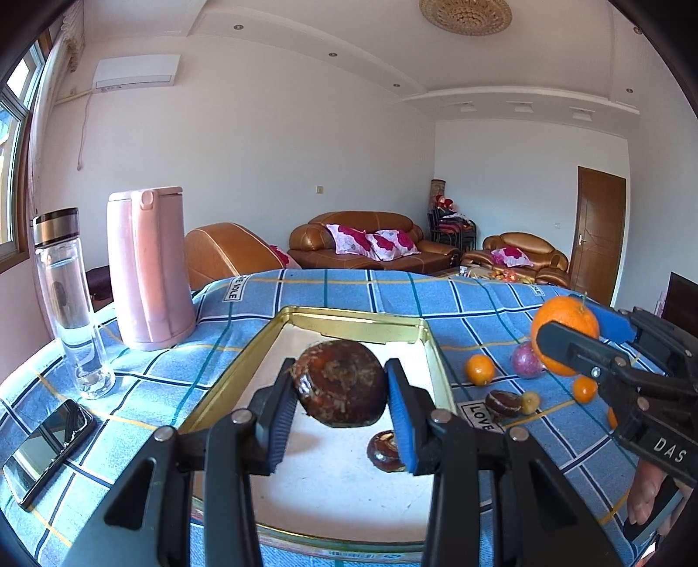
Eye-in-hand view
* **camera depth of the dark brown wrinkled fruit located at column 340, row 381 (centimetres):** 9.7
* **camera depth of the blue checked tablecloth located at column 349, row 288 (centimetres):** 45.0
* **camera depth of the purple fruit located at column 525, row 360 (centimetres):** 26.9
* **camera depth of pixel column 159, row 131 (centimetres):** 151.7
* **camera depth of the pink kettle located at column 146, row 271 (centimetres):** 24.0
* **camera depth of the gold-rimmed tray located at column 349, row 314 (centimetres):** 35.2
